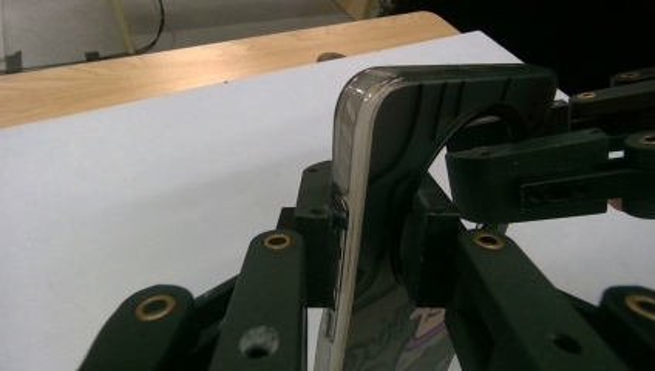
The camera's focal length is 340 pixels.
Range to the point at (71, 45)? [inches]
Around 55.0 in
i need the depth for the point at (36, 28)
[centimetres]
Around 142.6 cm
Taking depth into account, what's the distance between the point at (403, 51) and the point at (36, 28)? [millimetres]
Around 1741 mm
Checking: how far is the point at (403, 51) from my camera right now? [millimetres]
Around 438 mm
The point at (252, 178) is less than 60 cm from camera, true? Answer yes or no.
Yes
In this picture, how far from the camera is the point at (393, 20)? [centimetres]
Around 52.8 cm
